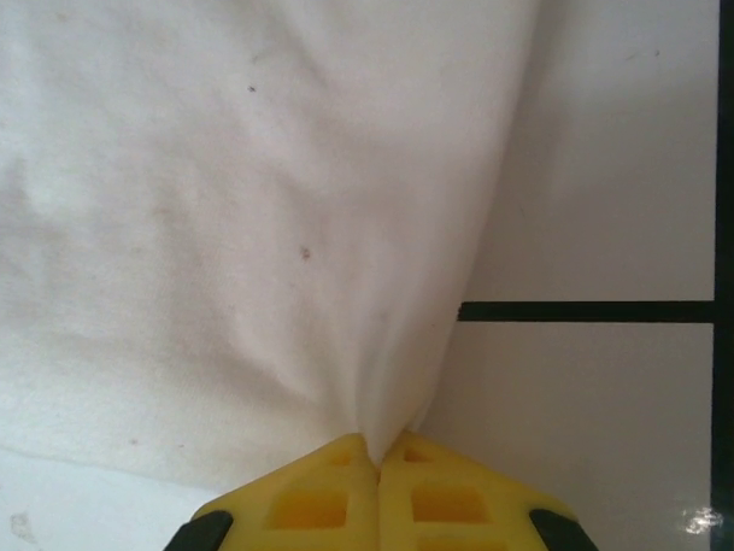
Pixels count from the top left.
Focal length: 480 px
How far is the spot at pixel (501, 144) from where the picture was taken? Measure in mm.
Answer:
That's 91mm.
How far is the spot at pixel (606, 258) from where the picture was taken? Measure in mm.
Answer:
That's 87mm.
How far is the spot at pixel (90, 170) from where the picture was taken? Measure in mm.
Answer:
That's 112mm.
